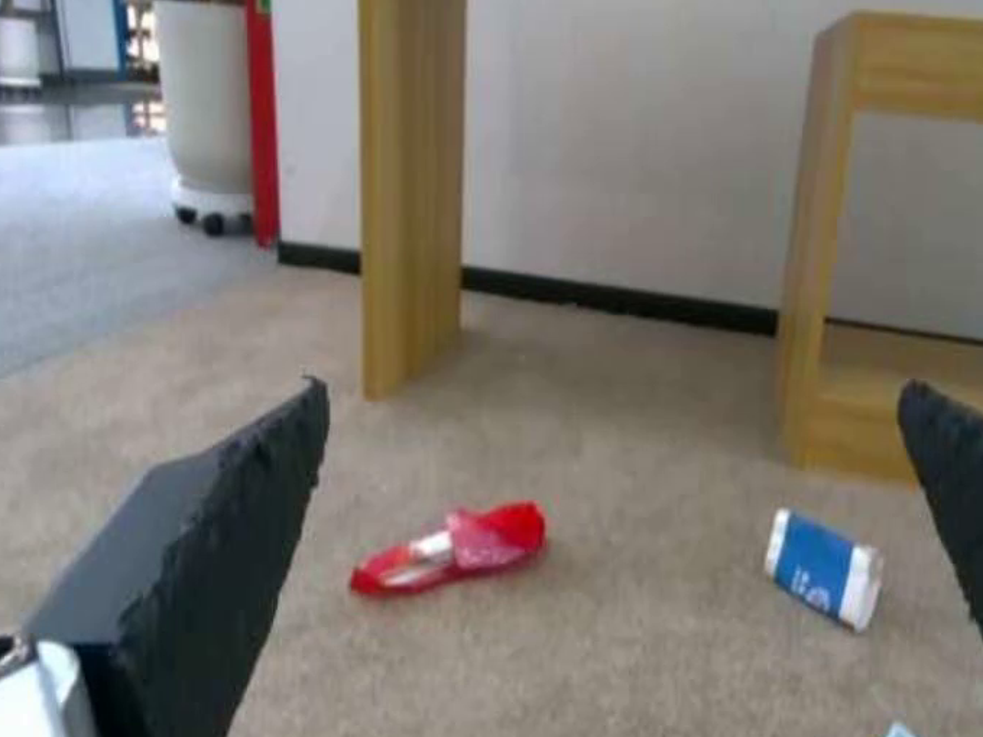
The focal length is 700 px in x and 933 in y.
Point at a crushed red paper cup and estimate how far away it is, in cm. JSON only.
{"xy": [474, 545], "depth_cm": 77.1}
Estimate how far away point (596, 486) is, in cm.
96.8
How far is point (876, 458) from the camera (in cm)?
103.0
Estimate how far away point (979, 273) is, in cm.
153.6
